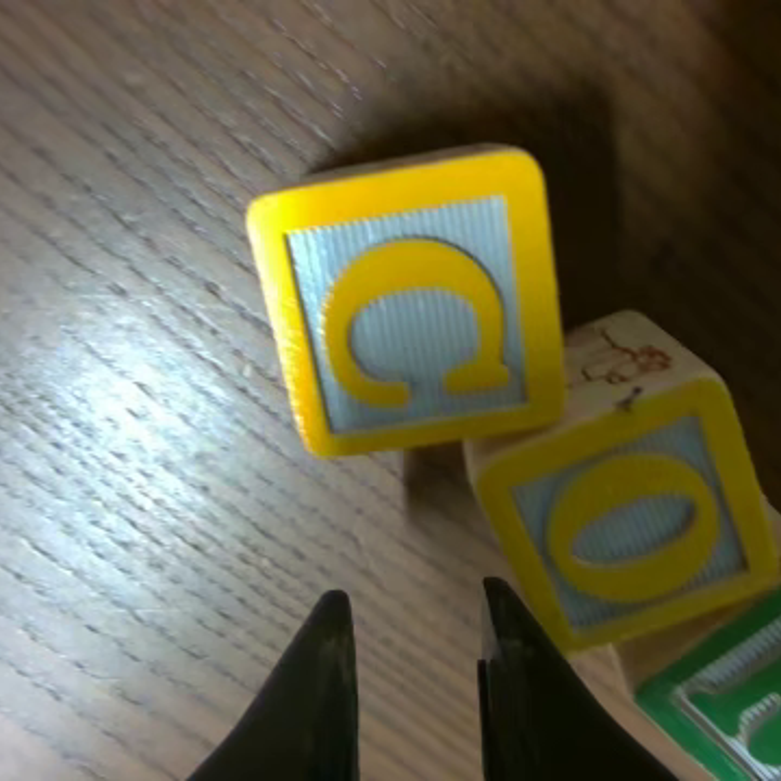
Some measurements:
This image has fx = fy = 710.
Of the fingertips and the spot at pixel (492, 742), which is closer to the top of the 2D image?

the fingertips

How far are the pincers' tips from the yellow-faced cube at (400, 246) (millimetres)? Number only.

54

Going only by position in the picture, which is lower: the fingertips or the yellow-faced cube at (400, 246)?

the fingertips

